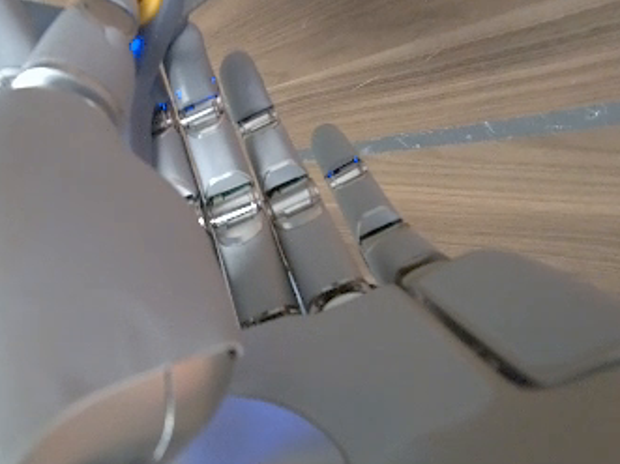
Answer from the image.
Estimate depth: the spot at (103, 98). Reply in plain English.
Answer: Around 72 mm.
Estimate depth: the spot at (384, 8). Reply in plain English.
Answer: Around 327 mm.
Estimate depth: the spot at (283, 79). Reply in plain English.
Answer: Around 429 mm.
Estimate depth: the spot at (383, 264). Reply in plain English.
Answer: Around 124 mm.
Estimate depth: the spot at (613, 72). Reply in plain English.
Answer: Around 304 mm.
